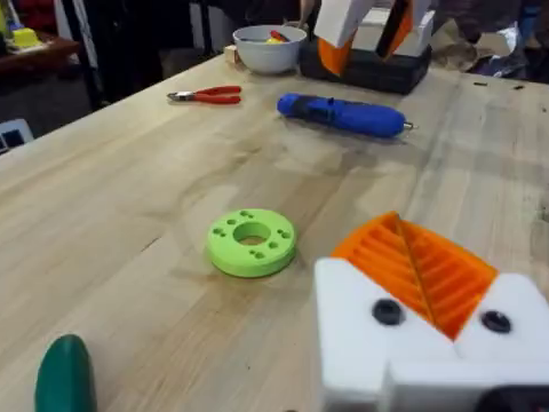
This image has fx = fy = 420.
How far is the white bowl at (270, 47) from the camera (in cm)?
85.4
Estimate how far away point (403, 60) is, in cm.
76.6
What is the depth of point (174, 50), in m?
2.491
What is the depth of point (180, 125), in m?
0.670
